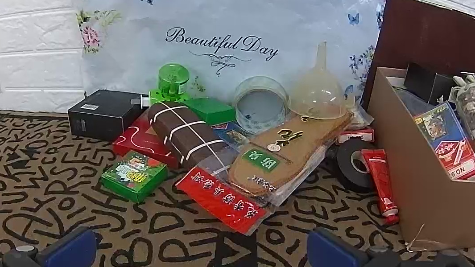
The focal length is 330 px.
Prompt: What's the actual width across the green box at (134,176), in cm? No need to be exact.
Response: 7

Prompt: Compare the depth of the cardboard box at (473,204) and the red tube; which is closer to the camera?
Response: cardboard box

Prompt: how far away is the packaged insole from the camera in this shot
Use cm. No need to be exact.
Response: 38

Prompt: At what distance from the camera does the green box at (134,176) appear, in cm? No need to be exact.
Response: 40

Prompt: What is the depth value of the black tape roll, in cm? No need to be exact.
Response: 42

Prompt: How far away does the floral plastic bag sit from the point where this was shot, in cm? No need to be exact.
Response: 48

Prompt: Estimate depth: the brown checked pouch. Use cm. No need to be exact.
Response: 42

